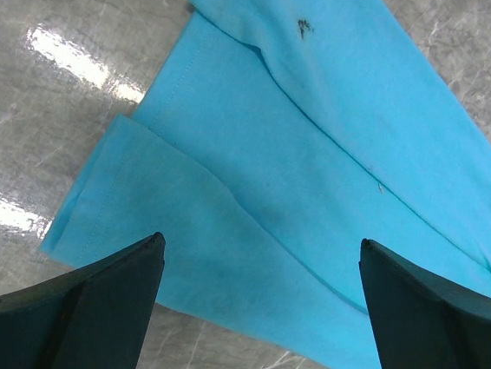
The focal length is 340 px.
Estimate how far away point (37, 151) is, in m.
0.172
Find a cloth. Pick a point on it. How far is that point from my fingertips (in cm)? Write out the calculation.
Where the fingertips would meet: pixel (261, 245), depth ≈ 14.9 cm
Cloth: pixel (296, 135), depth ≈ 23.0 cm
Ahead = object depth - fingertip depth = 23.0 - 14.9 = 8.1 cm
Right of the fingertips ≈ 2.1 cm
Down from the fingertips ≈ -6.5 cm
Total distance = √(ahead² + right² + down²) = √(8.1² + 2.1² + (-6.5)²) = 10.6 cm
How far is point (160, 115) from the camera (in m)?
0.191
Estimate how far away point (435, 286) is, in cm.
9.2
